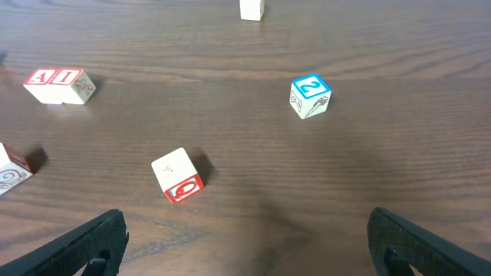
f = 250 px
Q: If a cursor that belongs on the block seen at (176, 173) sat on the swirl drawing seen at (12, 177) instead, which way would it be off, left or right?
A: left
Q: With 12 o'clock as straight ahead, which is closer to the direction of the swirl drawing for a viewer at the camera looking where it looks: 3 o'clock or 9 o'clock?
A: 9 o'clock
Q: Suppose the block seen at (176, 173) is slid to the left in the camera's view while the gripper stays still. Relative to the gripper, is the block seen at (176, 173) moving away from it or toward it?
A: away from it
